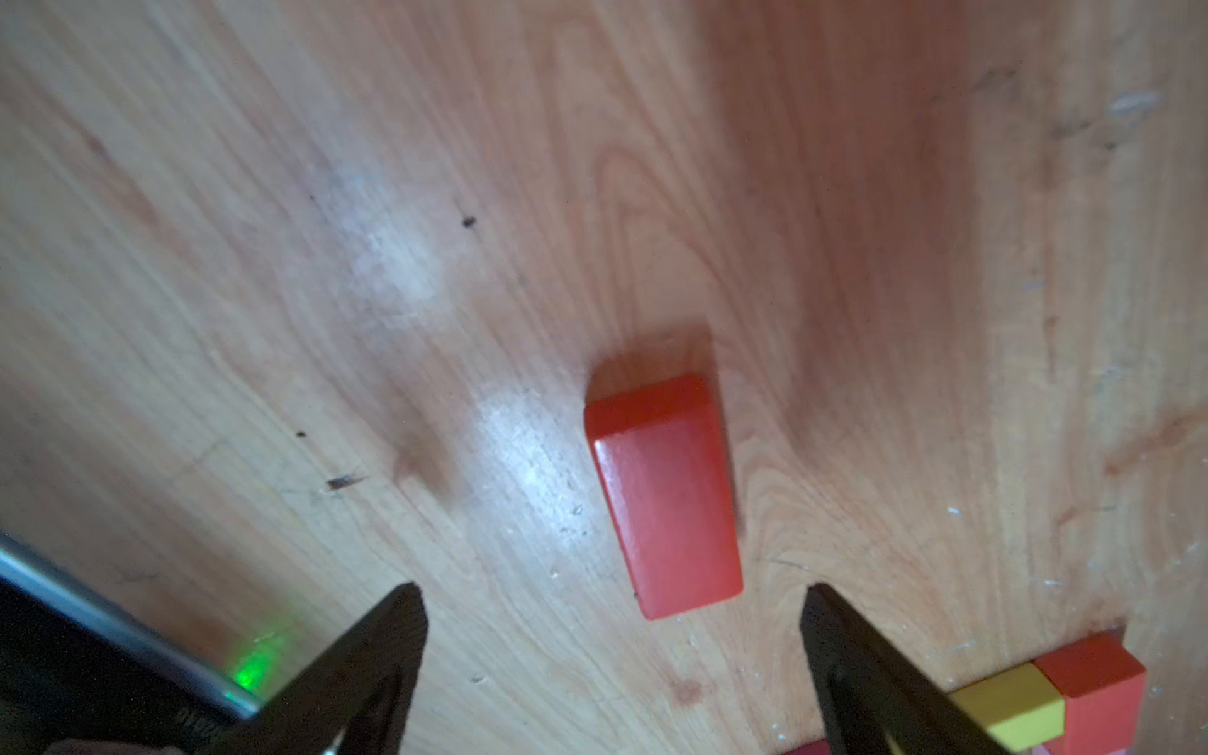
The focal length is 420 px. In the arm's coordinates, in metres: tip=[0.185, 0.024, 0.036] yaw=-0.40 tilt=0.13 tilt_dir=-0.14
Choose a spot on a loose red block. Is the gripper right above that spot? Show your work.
Loose red block: at (667, 497)
Going straight down, the gripper lands at: (599, 522)
Offset right in the image ≈ 0.014 m
Offset up in the image ≈ 0.018 m
Image right, in the arm's axes = (cos(yaw), sin(yaw)) = (cos(-0.40), sin(-0.40)) = (0.921, -0.389)
Image up, in the arm's axes = (-sin(yaw), cos(yaw)) = (0.389, 0.921)
Move = offset right * image right + offset up * image up = 0.014 * (0.921, -0.389) + 0.018 * (0.389, 0.921) = (0.020, 0.011) m
Goal = tip + move = (0.185, 0.024) + (0.020, 0.011) = (0.205, 0.035) m
Length of the move = sqrt(0.020^2 + 0.011^2) = 0.023 m
Lined up (within 0.02 m)? 0.023 >= 0.02, so no
